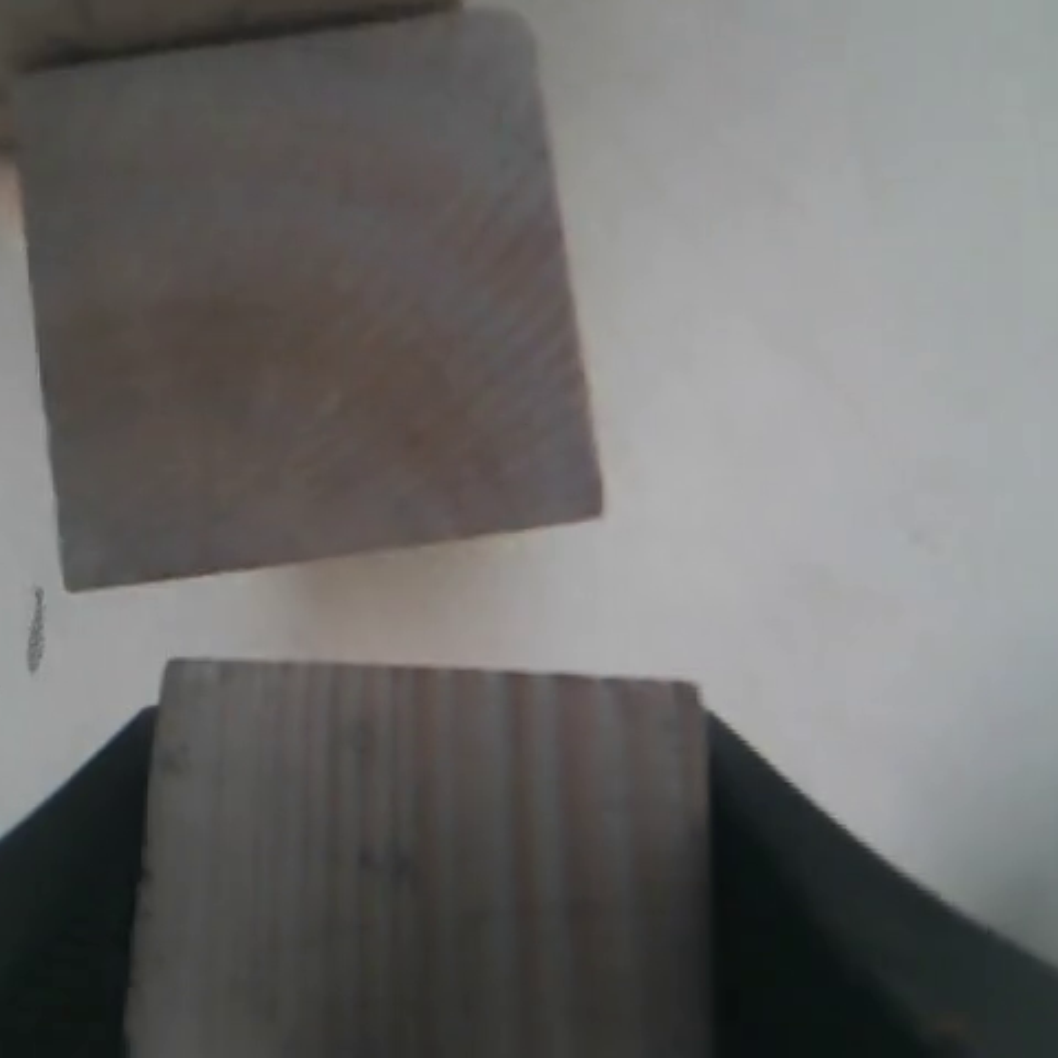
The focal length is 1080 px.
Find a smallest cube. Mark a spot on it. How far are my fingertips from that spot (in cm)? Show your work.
Where the fingertips would meet: pixel (415, 773), depth: about 12.0 cm
Smallest cube: pixel (307, 342), depth: about 12.4 cm
Forward = object depth - fingertip depth = 12.4 - 12.0 = 0.4 cm
Right of the fingertips: about -1.2 cm
Down from the fingertips: about -4.8 cm
Distance = sqrt(forward^2 + right^2 + down^2) = sqrt(0.4^2 + (-1.2)^2 + (-4.8)^2) = 5.0 cm
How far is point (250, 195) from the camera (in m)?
0.125
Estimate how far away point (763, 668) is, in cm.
18.1
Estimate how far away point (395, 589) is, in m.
0.185
